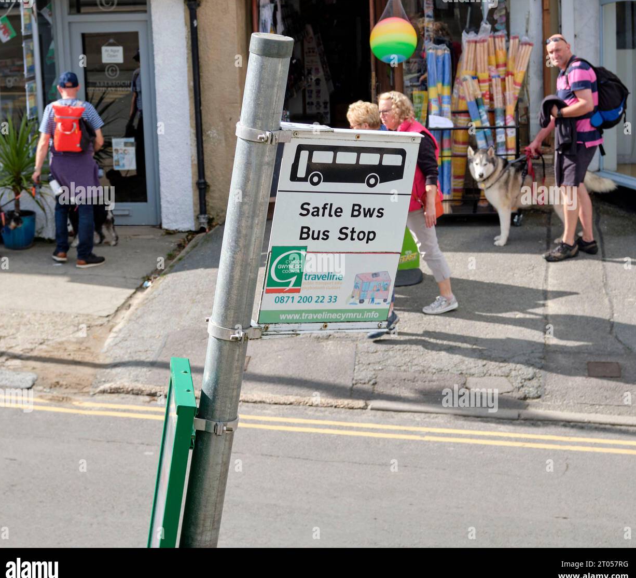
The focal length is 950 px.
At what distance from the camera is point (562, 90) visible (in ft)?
31.4

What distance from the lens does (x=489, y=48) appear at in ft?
37.9

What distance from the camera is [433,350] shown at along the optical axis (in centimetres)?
832

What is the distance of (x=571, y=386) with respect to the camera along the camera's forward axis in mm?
7620

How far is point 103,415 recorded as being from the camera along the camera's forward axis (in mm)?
7285

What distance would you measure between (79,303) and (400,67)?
501 centimetres

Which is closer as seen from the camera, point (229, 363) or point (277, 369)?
point (229, 363)

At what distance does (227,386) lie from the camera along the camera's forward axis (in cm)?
255

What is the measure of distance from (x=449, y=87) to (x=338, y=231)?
30.9 feet

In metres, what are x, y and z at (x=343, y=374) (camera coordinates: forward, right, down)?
(7.95, 0.21, 0.71)

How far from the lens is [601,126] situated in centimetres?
960

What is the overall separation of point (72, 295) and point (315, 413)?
12.1 feet

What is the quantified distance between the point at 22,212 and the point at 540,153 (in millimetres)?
6152

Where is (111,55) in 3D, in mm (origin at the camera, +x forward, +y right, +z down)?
(12204, -2655, -3001)

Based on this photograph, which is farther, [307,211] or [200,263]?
[200,263]

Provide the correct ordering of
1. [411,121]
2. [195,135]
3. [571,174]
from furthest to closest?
[195,135] > [571,174] > [411,121]

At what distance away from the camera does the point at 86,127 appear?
34.0ft

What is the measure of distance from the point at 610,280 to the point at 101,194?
571 centimetres

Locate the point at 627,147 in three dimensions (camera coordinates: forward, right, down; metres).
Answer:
(12.18, 3.97, -1.82)

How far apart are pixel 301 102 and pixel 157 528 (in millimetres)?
12285

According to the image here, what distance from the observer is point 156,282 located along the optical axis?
33.6 feet

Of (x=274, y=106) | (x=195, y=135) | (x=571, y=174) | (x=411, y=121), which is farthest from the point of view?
(x=195, y=135)
